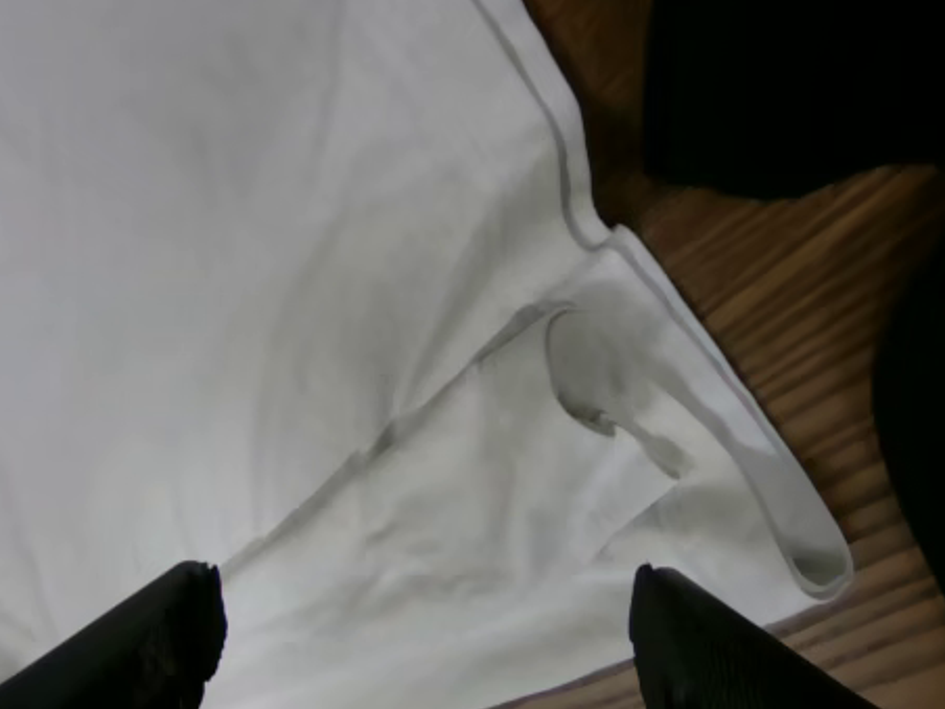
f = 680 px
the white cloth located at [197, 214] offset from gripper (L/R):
left 3.0 inches
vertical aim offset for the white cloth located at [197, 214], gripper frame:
up 0.8 inches
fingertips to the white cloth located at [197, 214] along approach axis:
5.7 inches
